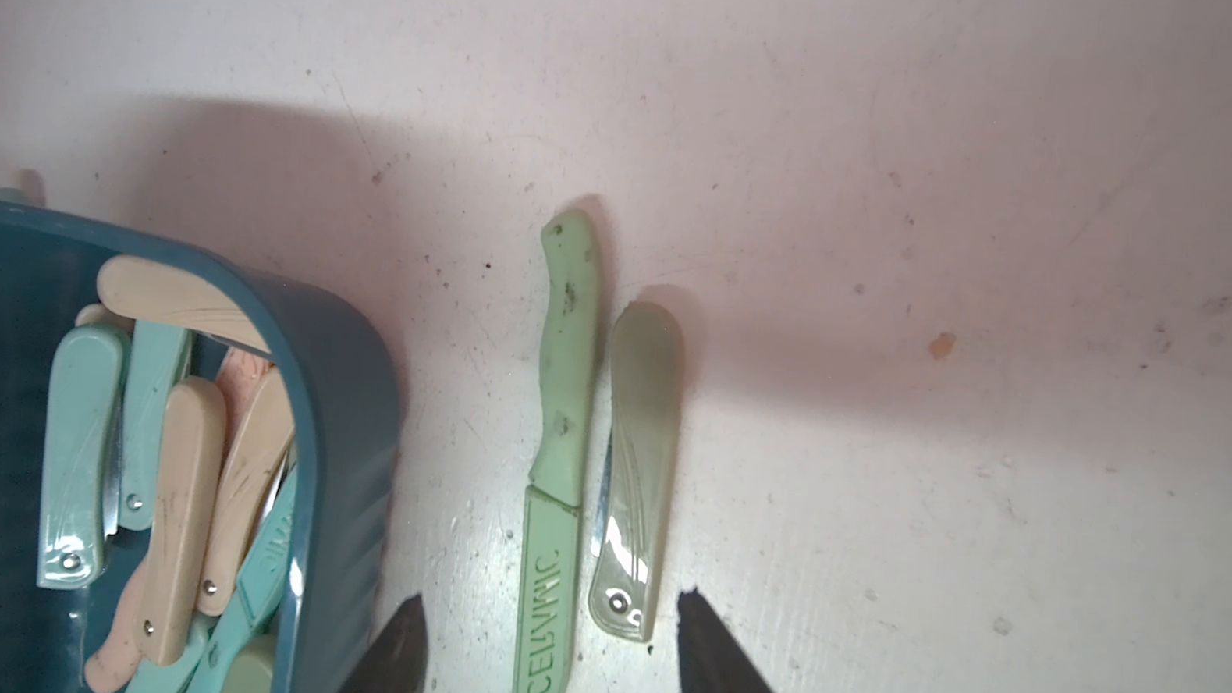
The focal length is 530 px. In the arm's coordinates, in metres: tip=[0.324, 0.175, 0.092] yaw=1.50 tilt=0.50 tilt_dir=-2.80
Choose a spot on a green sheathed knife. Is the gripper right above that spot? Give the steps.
Green sheathed knife: pixel (568, 360)
Spot straight below the gripper: (616, 497)
Gap right in the image ≈ -0.016 m
Gap up in the image ≈ 0.040 m
Image right, in the arm's axes = (cos(yaw), sin(yaw)) = (cos(1.50), sin(1.50)) = (0.071, 0.997)
Image up, in the arm's axes = (-sin(yaw), cos(yaw)) = (-0.997, 0.071)
Move = gap right * image right + gap up * image up = -0.016 * (0.071, 0.997) + 0.040 * (-0.997, 0.071) = (-0.041, -0.013) m
New position = tip + move = (0.324, 0.175) + (-0.041, -0.013) = (0.283, 0.162) m
Distance to move = sqrt((-0.041)^2 + (-0.013)^2) = 0.043 m
Lined up (within 0.02 m)? 0.043 >= 0.02, so no
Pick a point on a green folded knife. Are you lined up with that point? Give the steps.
Green folded knife: pixel (636, 458)
Spot straight below the gripper: (616, 497)
Gap right in the image ≈ 0.005 m
Gap up in the image ≈ 0.012 m
Image right, in the arm's axes = (cos(yaw), sin(yaw)) = (cos(1.50), sin(1.50)) = (0.071, 0.997)
Image up, in the arm's axes = (-sin(yaw), cos(yaw)) = (-0.997, 0.071)
Move = gap right * image right + gap up * image up = 0.005 * (0.071, 0.997) + 0.012 * (-0.997, 0.071) = (-0.012, 0.006) m
New position = tip + move = (0.324, 0.175) + (-0.012, 0.006) = (0.312, 0.181) m
Distance to move = sqrt((-0.012)^2 + 0.006^2) = 0.013 m
Lined up (within 0.02 m)? 0.013 < 0.02, so yes
